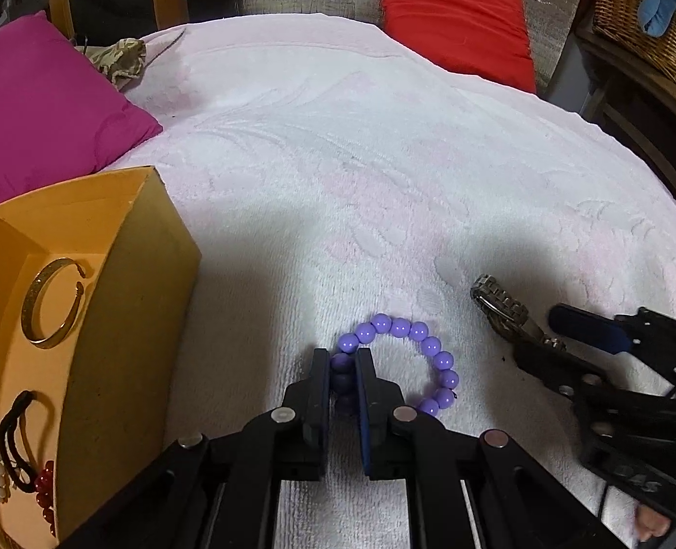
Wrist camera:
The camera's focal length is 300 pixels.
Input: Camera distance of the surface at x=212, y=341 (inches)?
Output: Depth: 4.9 in.
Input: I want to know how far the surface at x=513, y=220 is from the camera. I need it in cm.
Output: Depth: 18.4 cm.
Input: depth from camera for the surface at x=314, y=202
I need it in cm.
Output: The surface at x=314, y=202 sits about 17.9 cm away.
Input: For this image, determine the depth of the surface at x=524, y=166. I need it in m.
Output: Depth: 0.228 m.
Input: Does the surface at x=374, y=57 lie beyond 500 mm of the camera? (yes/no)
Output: no
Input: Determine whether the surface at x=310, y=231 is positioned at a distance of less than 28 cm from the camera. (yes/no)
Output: yes
